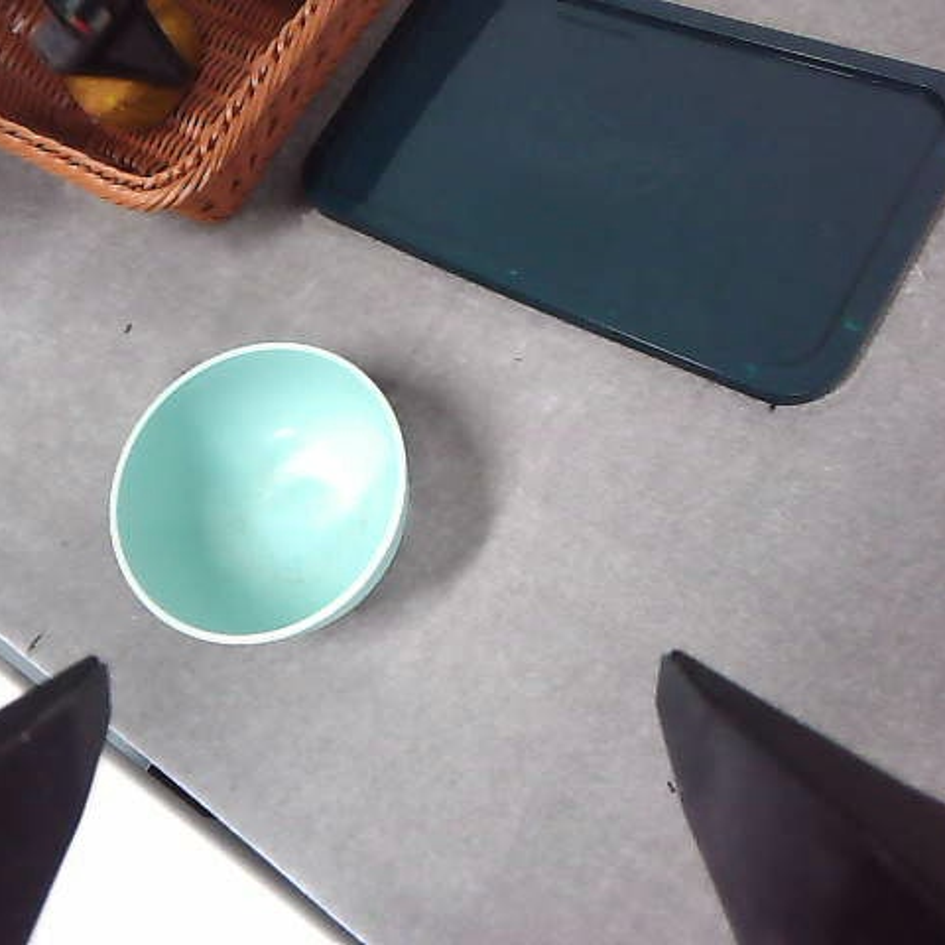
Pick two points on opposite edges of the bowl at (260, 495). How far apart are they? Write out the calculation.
Real span ≈ 12.3 cm
Opposite edges: (258, 345), (258, 642)
Apparent span = 642 − 345 = 297 px
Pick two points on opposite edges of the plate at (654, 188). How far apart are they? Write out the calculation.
Real span ≈ 27.3 cm
Opposite edges: (384, 45), (912, 260)
Apparent span = √((912 − 384)² + (260 − 45)²) = 570 px
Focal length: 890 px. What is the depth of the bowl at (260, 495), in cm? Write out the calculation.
Distance = focal length × real span ÷ apparent span = 890 × 12.3 ÷ 297 = 36.9 cm
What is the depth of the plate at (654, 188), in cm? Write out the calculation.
Distance = focal length × real span ÷ apparent span = 890 × 27.3 ÷ 570 = 42.6 cm
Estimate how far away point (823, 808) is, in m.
0.083
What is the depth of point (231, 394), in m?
0.384
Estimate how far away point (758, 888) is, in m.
0.096
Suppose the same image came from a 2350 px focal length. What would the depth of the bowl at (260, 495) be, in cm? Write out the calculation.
Distance = focal length × real span ÷ apparent span = 2350 × 12.3 ÷ 297 = 97.3 cm
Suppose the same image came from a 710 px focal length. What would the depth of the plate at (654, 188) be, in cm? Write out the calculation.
Distance = focal length × real span ÷ apparent span = 710 × 27.3 ÷ 570 = 34.0 cm
